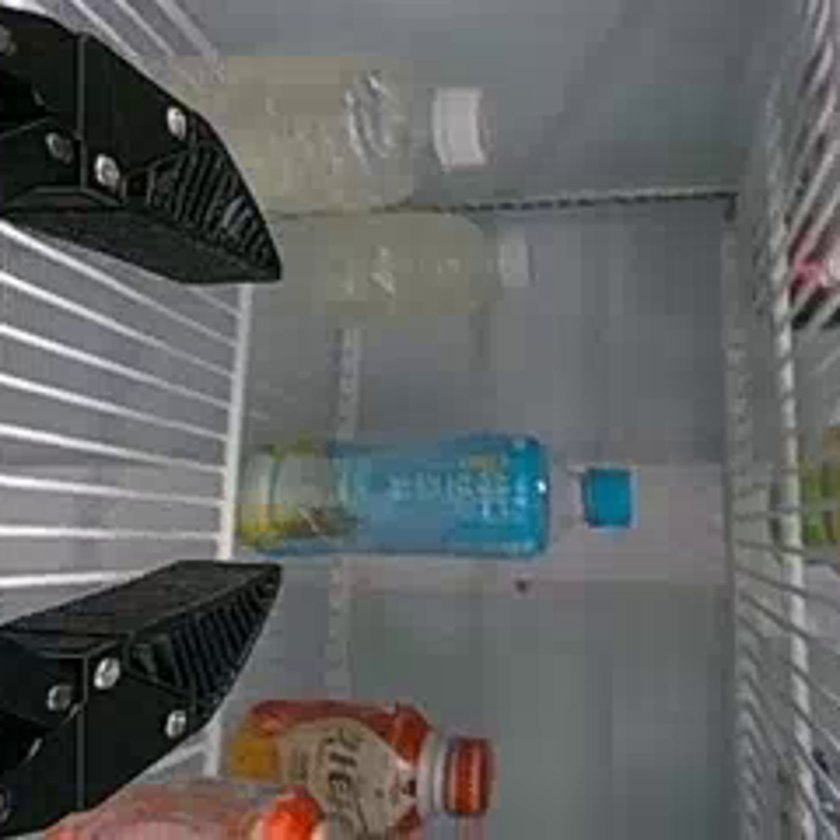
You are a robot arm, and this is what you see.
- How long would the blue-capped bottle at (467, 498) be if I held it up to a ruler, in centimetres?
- Roughly 20.3 cm.
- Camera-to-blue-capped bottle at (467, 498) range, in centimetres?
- Maybe 37.5 cm.
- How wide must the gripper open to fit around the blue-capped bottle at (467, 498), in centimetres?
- Somewhere near 5.5 cm.
